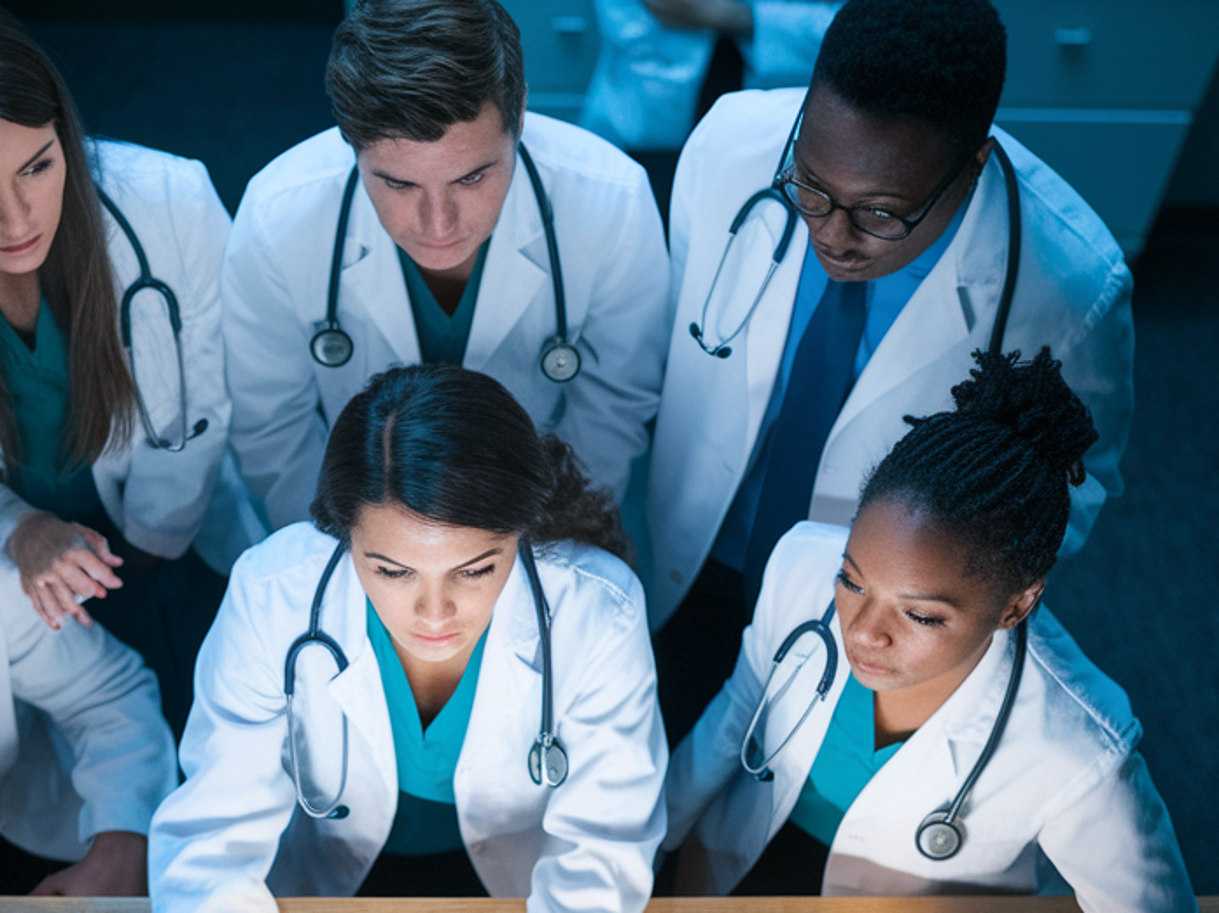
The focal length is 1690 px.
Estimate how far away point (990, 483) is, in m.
1.352
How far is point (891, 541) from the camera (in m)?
1.366
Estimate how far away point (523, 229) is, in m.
1.796
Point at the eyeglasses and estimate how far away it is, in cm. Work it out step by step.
Position in the image: (864, 210)
Opposite edges: (786, 202), (938, 202)
Apparent size = 938 - 786 = 152 px
Real size ≈ 14.0 cm
Depth = focal length × real size / apparent size = 1690 × 14.0 / 152 = 155.7 cm
